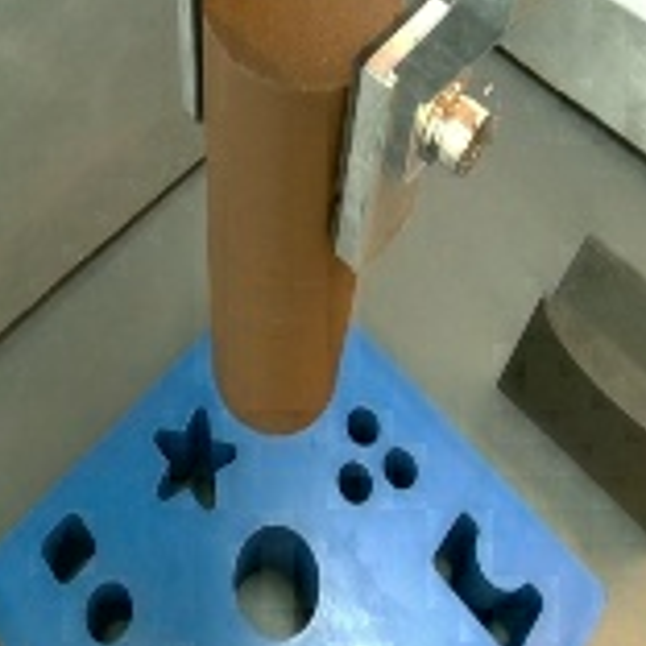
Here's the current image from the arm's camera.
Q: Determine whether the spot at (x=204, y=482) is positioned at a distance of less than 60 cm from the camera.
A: yes
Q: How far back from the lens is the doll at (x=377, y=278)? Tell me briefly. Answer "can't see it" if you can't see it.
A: can't see it
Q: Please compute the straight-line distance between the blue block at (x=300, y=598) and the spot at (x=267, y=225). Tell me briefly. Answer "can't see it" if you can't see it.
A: Just about 25.6 cm.
